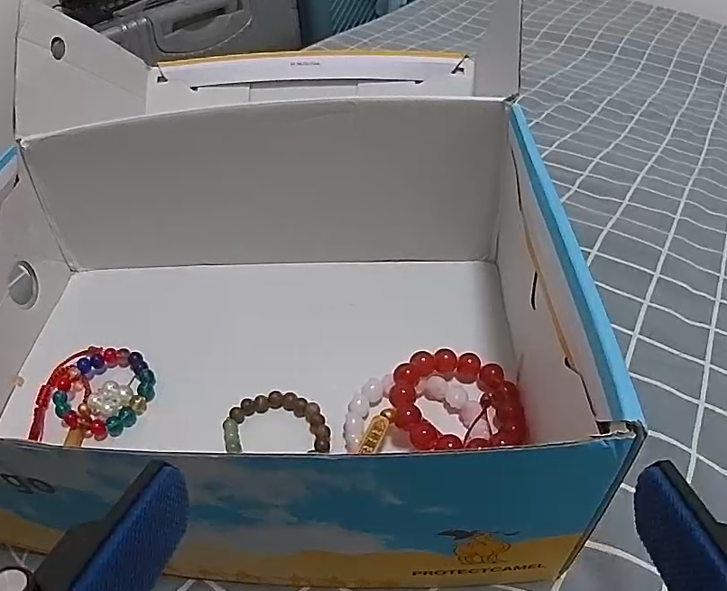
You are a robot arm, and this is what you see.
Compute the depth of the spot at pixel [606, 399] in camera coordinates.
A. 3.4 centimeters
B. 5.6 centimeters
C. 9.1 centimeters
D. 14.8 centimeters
D. 14.8 centimeters
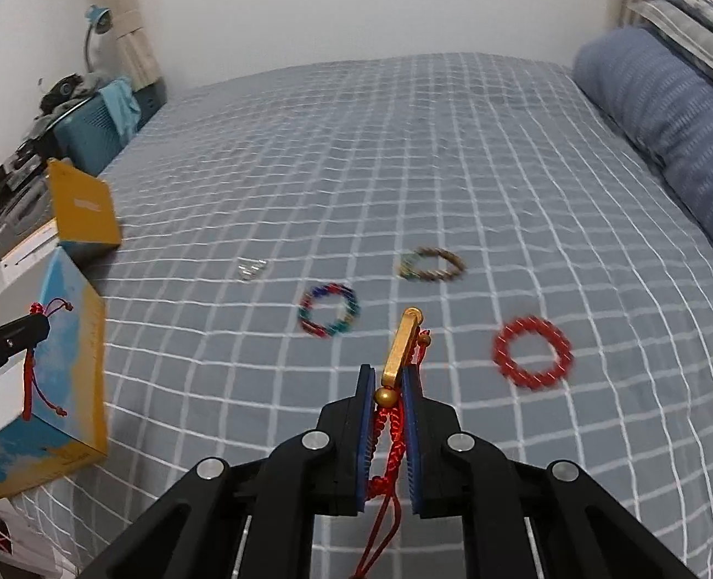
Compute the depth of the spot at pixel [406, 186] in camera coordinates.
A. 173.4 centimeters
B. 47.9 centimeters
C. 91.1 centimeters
B. 47.9 centimeters
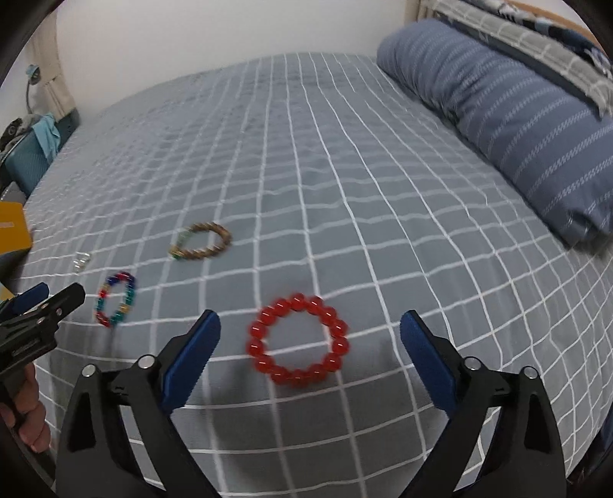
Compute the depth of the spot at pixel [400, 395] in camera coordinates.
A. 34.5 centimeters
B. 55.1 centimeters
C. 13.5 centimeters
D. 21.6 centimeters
C. 13.5 centimeters
